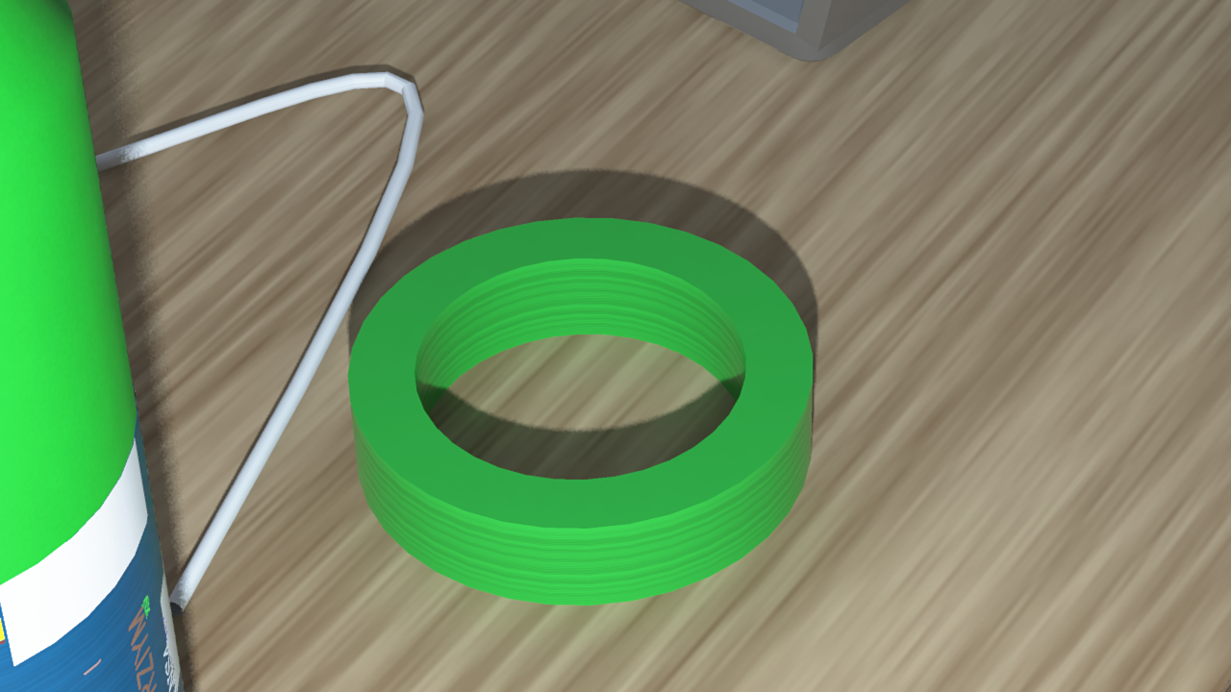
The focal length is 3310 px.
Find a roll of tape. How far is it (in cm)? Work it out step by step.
Pixel: (590, 518)
Opposite edges: (351, 411), (811, 411)
Size in pixels = 811 - 351 = 460 px
Real size ≈ 10.4 cm
Depth = focal length * real size / size in pixels = 3310 * 10.4 / 460 = 74.8 cm
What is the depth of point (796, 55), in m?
0.880
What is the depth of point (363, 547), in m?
0.750
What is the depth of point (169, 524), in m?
0.757
